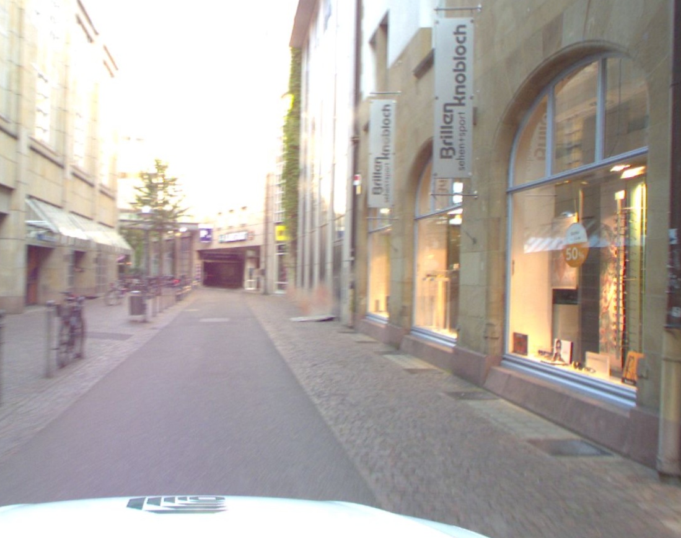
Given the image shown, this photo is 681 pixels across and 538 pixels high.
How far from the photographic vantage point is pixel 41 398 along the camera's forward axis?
6.44m

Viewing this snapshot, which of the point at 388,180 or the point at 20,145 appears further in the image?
the point at 20,145

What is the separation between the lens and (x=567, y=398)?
6.72 meters

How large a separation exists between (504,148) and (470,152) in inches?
23.5

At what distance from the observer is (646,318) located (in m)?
5.59

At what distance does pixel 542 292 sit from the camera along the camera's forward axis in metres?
8.67

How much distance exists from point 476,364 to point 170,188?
3024cm

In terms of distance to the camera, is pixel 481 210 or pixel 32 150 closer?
pixel 481 210

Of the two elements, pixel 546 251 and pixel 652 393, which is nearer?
pixel 652 393

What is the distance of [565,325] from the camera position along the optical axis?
867 centimetres

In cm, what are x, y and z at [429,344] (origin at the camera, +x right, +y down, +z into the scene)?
(132, 124, 1081)

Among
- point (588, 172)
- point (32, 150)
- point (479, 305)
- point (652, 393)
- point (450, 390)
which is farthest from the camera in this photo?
point (32, 150)

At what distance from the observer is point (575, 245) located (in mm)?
7055

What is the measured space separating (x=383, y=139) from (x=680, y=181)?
7.98 metres

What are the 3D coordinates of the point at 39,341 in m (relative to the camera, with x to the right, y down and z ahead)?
(-6.18, 1.50, 11.32)

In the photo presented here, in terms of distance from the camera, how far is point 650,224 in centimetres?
560

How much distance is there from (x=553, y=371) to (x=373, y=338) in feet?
23.8

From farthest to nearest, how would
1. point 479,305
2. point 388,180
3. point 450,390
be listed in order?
1. point 388,180
2. point 479,305
3. point 450,390

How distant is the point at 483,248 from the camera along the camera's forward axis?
8.69 meters

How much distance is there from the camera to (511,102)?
317 inches

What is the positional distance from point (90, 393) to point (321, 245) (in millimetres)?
16107

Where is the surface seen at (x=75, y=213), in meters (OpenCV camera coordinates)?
(-11.30, -2.38, 23.91)

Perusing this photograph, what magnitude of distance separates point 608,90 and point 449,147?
2039 millimetres
